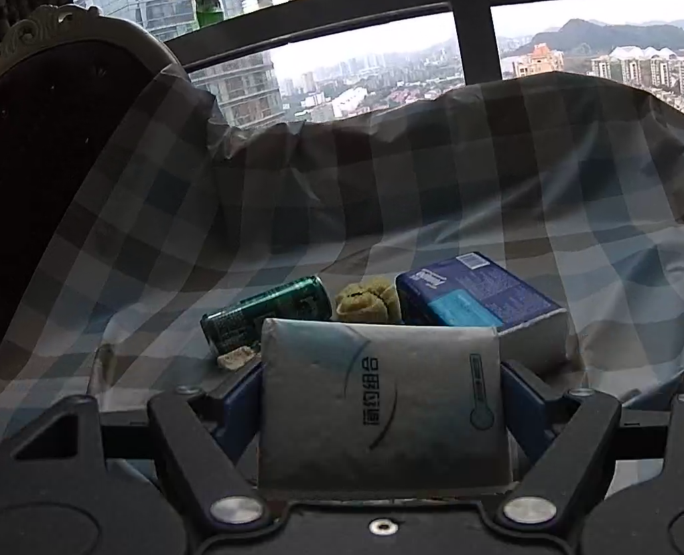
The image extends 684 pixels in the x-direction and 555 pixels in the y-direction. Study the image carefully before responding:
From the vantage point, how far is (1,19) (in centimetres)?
78.8

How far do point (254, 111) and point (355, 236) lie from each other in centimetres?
44.3

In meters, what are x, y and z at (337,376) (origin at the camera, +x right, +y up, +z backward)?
(-0.001, -0.025, -0.126)

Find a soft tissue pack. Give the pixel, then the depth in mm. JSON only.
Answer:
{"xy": [382, 408], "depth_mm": 122}

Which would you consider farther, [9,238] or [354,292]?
[9,238]

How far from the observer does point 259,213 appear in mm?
849

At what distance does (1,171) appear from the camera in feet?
2.47

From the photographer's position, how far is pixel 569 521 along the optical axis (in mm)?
55

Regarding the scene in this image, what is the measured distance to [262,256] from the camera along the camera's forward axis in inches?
33.34

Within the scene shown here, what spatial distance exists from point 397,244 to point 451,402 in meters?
0.62

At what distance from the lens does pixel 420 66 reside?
0.98 metres

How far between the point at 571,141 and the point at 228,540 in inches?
30.75

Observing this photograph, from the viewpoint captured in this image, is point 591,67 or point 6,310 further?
point 591,67

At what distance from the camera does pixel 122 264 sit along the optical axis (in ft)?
2.60

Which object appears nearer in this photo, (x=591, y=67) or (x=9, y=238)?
(x=9, y=238)

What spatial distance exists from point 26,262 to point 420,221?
684mm

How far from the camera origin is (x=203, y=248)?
2.798ft

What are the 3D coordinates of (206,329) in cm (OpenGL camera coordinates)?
(-14.9, -5.8, -53.5)
